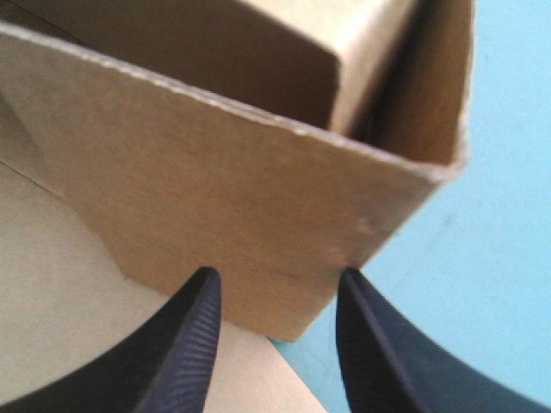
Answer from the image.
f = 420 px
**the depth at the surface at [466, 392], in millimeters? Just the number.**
65

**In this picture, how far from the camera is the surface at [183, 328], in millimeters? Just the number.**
85

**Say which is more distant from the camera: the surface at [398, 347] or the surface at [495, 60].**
surface at [495, 60]

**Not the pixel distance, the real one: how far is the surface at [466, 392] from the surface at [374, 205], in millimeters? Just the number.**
39

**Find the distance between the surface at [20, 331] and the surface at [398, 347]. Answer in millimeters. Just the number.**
228

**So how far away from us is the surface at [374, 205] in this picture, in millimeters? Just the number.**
92

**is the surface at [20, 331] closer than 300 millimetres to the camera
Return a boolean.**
True

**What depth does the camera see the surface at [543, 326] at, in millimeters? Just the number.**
266

